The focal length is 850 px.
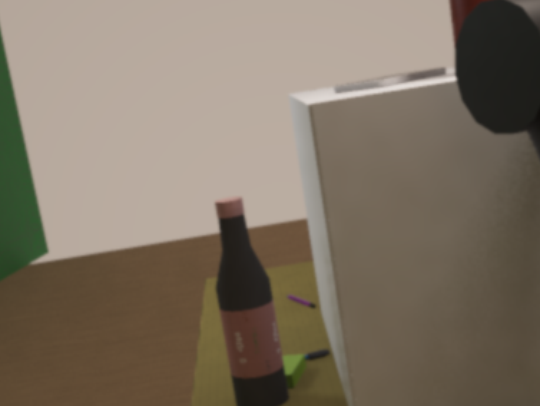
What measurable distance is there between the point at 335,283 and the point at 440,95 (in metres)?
0.194

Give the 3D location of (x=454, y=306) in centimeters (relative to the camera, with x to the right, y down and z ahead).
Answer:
(17.3, 9.6, 78.7)

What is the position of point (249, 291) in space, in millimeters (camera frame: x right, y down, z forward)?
(-21, 94, 896)

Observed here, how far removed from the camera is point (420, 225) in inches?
30.52

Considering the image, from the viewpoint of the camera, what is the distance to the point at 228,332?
2.991 ft

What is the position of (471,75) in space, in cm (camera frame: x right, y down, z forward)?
(16.1, -10.2, 68.1)

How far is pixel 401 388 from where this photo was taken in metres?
0.798

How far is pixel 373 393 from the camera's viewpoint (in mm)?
798

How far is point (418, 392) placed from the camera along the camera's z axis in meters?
0.799

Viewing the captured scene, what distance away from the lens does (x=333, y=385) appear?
95.7 centimetres

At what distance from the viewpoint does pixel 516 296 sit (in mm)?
787

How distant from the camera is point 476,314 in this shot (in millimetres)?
788

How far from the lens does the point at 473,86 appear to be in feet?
2.239
